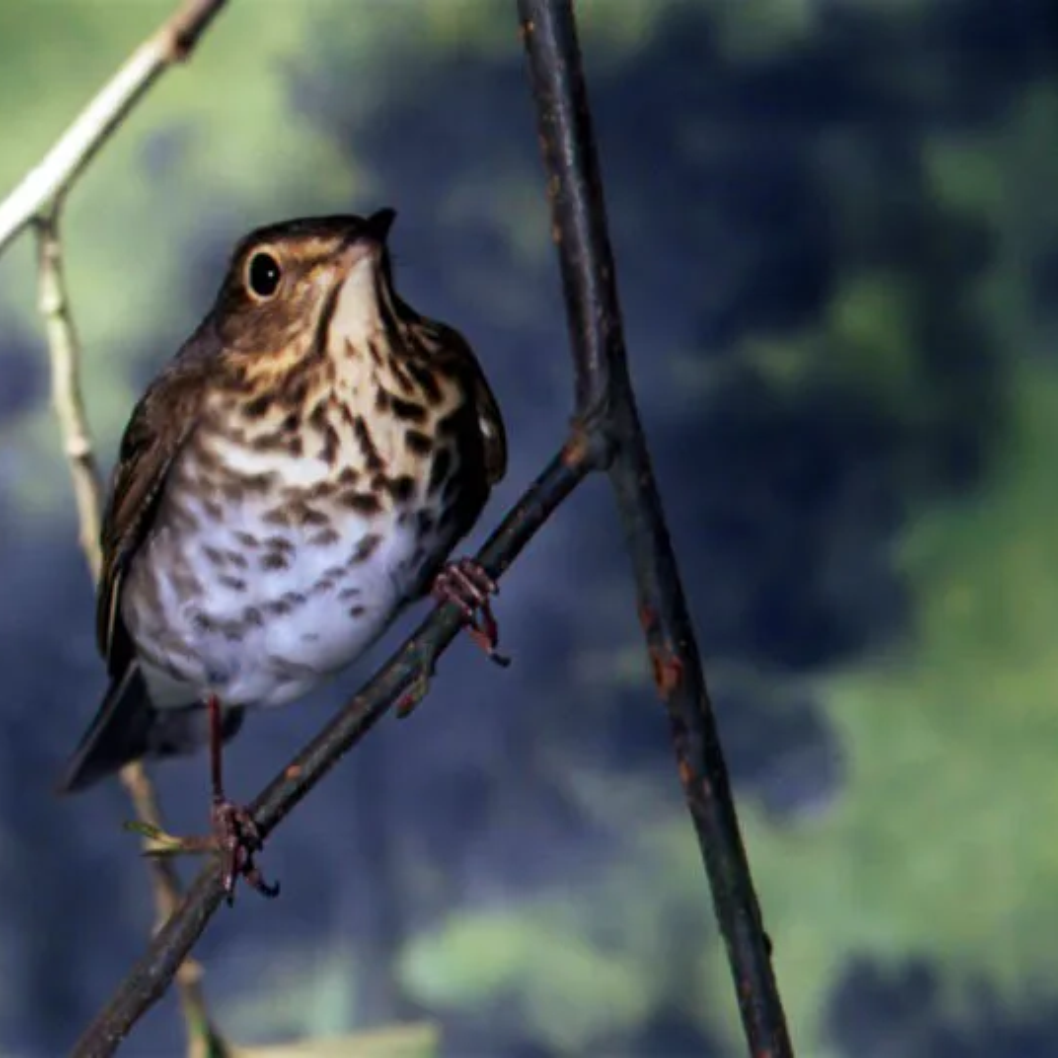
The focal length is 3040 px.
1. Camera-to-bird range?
0.469m.
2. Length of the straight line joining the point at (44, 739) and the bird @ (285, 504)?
0.201m.
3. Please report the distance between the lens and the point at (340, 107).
0.660m.
